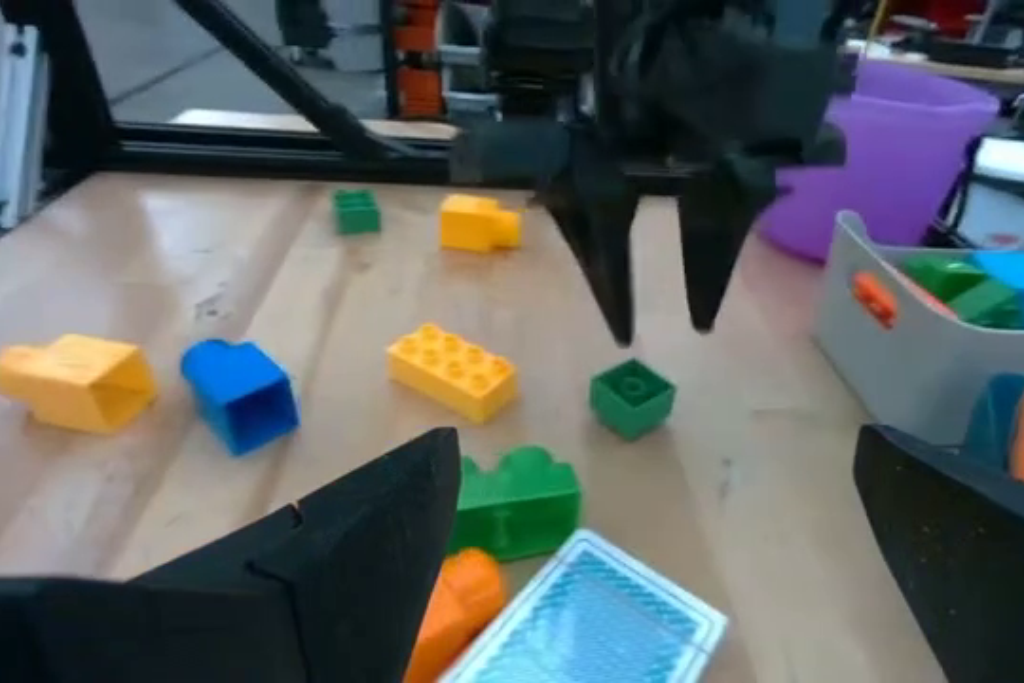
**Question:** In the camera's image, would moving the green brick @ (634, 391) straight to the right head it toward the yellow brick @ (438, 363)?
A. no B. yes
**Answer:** A.

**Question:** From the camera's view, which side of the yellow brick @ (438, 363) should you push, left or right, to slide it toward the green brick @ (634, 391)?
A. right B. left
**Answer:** B.

